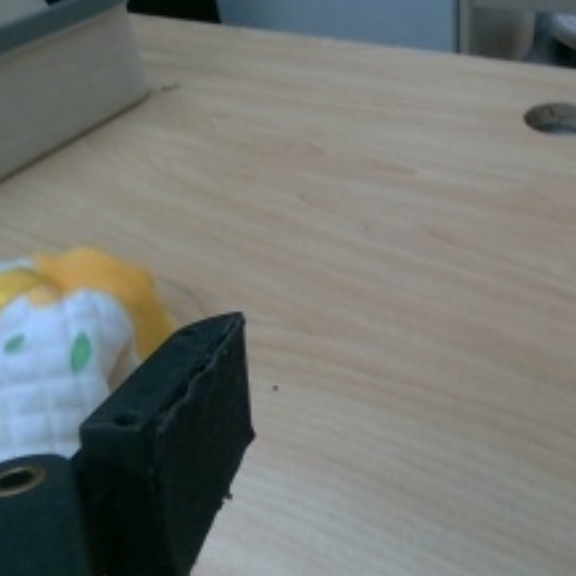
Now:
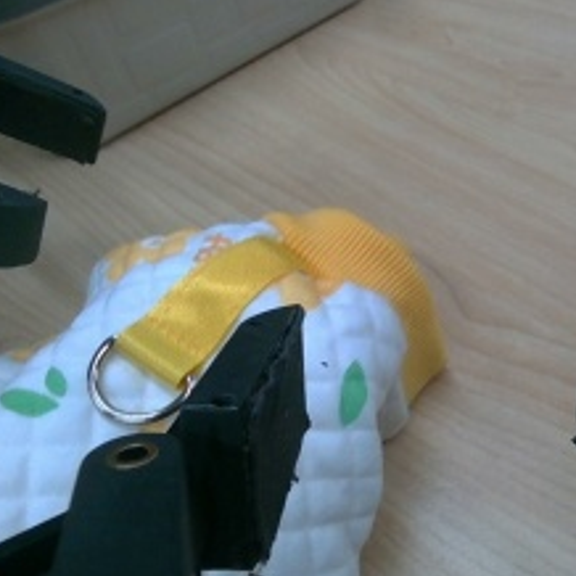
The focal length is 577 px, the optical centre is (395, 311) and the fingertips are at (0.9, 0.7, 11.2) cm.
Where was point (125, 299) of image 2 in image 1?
out of view
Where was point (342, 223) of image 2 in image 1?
[88, 255]
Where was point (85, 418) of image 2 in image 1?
out of view
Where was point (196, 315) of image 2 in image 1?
out of view
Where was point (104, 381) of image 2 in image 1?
out of view
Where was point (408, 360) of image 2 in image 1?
[136, 335]
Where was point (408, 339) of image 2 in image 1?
[133, 321]
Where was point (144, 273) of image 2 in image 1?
out of view
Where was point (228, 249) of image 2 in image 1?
out of view
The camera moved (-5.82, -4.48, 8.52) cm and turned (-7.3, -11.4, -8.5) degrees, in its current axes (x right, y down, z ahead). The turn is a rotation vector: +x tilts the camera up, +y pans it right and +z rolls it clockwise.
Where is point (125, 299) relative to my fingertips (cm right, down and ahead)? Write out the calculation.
In image 1: out of view, so can't triangulate
Depth ~ 14.3 cm
Right of the camera = (x - centre x) * depth / focal length = (125 - 395) * 14.3 / 577 = -6.7 cm
Down from the camera = (y - centre y) * depth / focal length = (299 - 311) * 14.3 / 577 = -0.3 cm
Offset = (right, down, depth) - fingertips = (-6.7, -0.3, 14.3) - (0.9, 0.7, 11.2) = (-7.6, -1.0, 3.1) cm
Between the fingers? no
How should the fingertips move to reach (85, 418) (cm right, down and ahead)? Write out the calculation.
In image 1: out of view, so can't triangulate
Depth ~ 12.7 cm
Right of the camera = (x - centre x) * depth / focal length = (85 - 395) * 12.7 / 577 = -6.8 cm
Down from the camera = (y - centre y) * depth / focal length = (418 - 311) * 12.7 / 577 = 2.4 cm
Offset = (right, down, depth) - fingertips = (-6.8, 2.4, 12.7) - (0.9, 0.7, 11.2) = (-7.7, 1.7, 1.5) cm
Between the fingers? no
